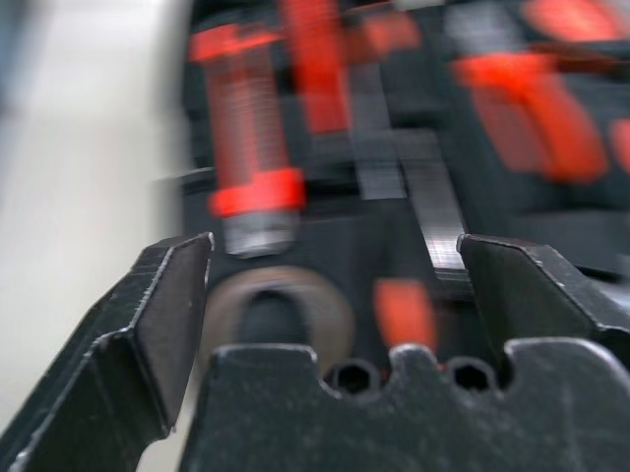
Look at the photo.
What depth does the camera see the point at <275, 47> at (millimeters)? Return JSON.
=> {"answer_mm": 213}
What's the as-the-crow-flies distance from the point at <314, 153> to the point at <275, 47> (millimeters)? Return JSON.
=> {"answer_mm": 72}
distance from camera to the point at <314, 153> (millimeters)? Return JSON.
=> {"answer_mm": 187}
